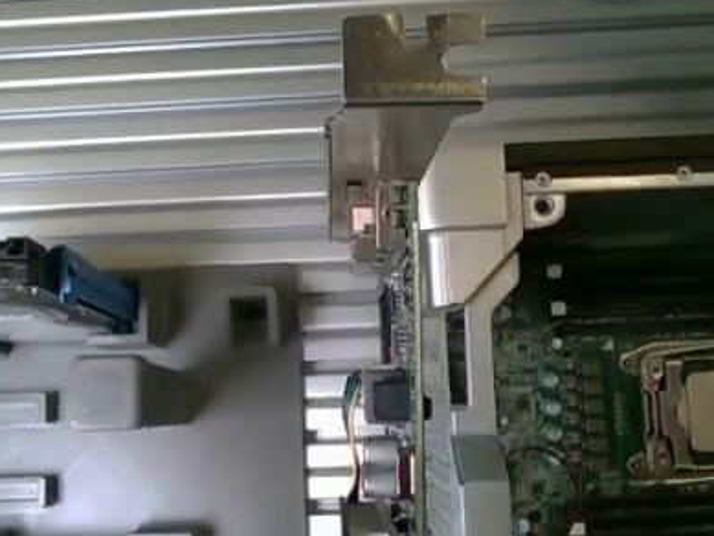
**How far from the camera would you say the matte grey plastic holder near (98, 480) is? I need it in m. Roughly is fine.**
0.40 m or so.

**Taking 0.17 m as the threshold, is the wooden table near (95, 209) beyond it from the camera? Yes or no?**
I don't see the wooden table anywhere in the frame.

